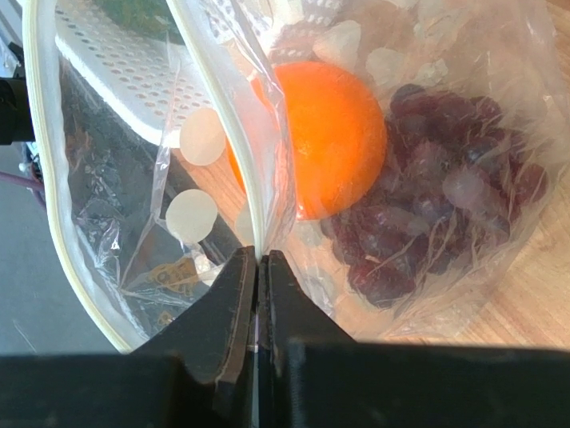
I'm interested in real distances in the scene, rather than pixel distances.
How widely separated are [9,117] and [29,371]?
0.495 m

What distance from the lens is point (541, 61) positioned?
276 mm

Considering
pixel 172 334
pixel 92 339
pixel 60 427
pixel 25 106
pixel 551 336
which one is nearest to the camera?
pixel 60 427

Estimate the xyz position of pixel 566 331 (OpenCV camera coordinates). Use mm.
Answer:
(152, 63, 288)

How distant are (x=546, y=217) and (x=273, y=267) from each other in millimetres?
218

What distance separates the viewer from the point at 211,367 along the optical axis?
0.070 metres

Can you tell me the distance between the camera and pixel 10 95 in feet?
1.513

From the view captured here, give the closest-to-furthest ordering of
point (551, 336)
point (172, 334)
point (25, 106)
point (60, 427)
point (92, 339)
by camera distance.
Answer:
point (60, 427)
point (172, 334)
point (551, 336)
point (25, 106)
point (92, 339)

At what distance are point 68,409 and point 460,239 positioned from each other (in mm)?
267

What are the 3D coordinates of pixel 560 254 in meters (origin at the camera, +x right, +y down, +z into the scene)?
(0.147, 0.021, 0.285)

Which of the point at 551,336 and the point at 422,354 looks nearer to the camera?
the point at 422,354

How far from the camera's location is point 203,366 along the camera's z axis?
0.070m

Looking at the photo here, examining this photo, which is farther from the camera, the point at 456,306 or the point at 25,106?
the point at 25,106

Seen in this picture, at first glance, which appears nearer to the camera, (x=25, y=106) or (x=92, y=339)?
(x=25, y=106)

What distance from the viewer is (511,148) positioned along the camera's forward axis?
0.926 ft

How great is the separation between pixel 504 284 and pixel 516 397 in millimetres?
294

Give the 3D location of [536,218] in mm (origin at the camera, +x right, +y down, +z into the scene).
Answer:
(137, 2, 288)

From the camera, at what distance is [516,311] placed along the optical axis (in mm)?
302

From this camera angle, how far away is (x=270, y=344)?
8.3 cm

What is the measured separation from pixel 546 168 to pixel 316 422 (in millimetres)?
286

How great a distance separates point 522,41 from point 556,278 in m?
0.129

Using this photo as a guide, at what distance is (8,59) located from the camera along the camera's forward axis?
602 mm

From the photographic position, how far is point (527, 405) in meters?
0.033
